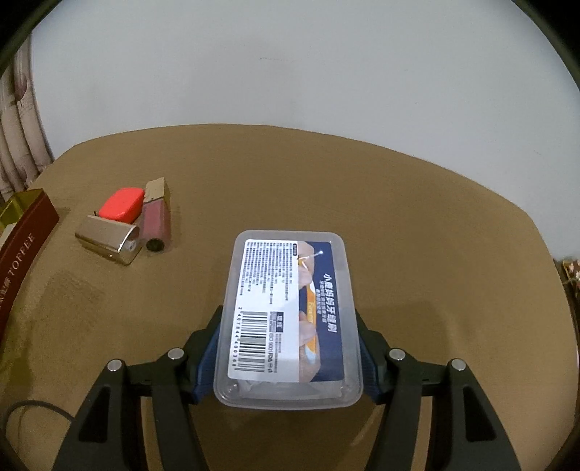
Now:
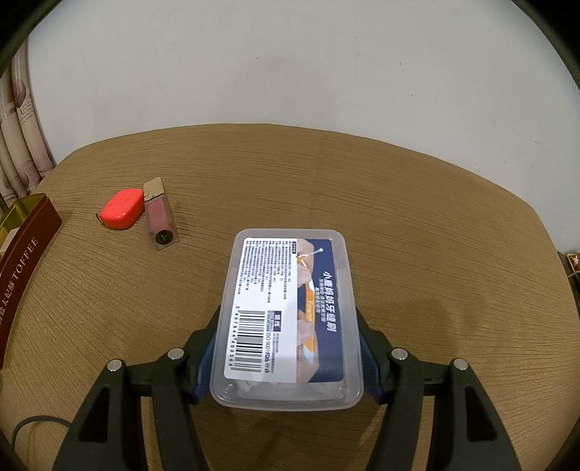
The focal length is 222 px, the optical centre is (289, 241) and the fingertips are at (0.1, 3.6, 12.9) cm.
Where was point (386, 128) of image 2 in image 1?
[388, 134]
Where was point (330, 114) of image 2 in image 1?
[329, 117]
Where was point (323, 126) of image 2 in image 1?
[322, 129]
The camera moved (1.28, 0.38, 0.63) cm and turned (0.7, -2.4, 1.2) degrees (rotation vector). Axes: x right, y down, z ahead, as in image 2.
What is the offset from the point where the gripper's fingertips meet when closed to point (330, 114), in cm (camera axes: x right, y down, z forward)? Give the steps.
Match in image 1: (329, 117)
Lens distortion: too large to triangulate
Depth ≈ 26.2 cm
Right of the camera ≈ 5.6 cm
Down from the camera ≈ -17.3 cm
Offset = (right, down, depth) − fingertips = (5.6, -17.3, 26.2) − (0.1, 3.6, 12.9) = (5.5, -20.9, 13.3) cm
Would closing now pinch that exact spot? no
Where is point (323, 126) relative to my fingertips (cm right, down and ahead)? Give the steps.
Match in image 1: (322, 129)
Lens distortion: too large to triangulate
Depth ≈ 27.7 cm
Right of the camera ≈ 4.8 cm
Down from the camera ≈ -16.1 cm
Offset = (right, down, depth) − fingertips = (4.8, -16.1, 27.7) − (0.1, 3.6, 12.9) = (4.7, -19.7, 14.8) cm
Would closing now pinch that exact spot? no
